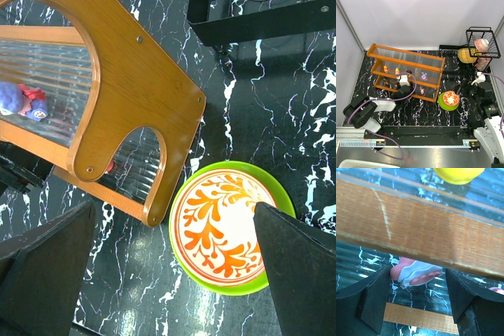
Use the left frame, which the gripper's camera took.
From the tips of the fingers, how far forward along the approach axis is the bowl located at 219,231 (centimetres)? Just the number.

6.9

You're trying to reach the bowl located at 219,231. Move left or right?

right

